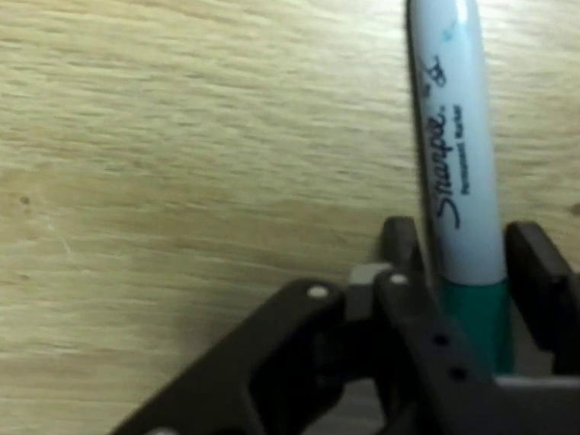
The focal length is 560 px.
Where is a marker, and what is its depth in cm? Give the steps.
Location: (443, 16)
Endpoints: (426, 170), (493, 163)
Size in the image = √((493 - 426)² + (170 - 163)²) = 67 px
Physical size ≈ 1.8 cm
Depth = focal length × physical size / size in the image = 560 × 1.8 / 67 = 15.0 cm
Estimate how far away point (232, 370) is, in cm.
9.5
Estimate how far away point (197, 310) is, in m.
0.183
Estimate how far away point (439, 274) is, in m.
0.167
